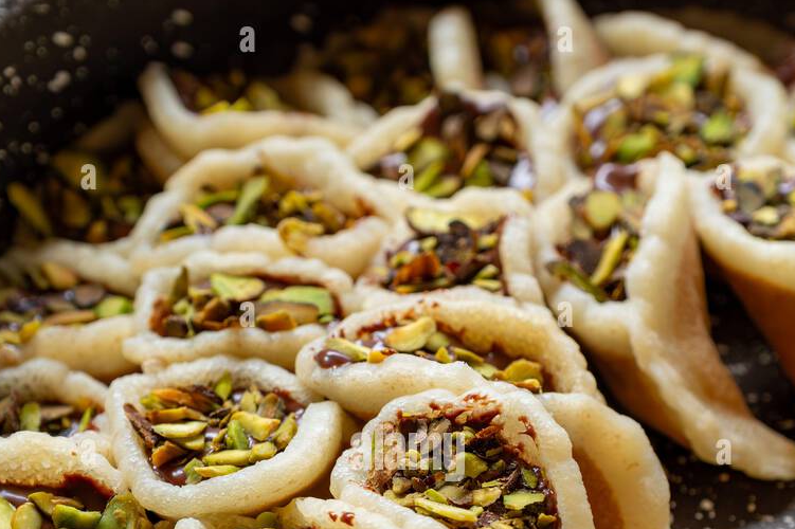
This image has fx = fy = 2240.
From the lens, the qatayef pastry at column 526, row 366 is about 45 centimeters away.
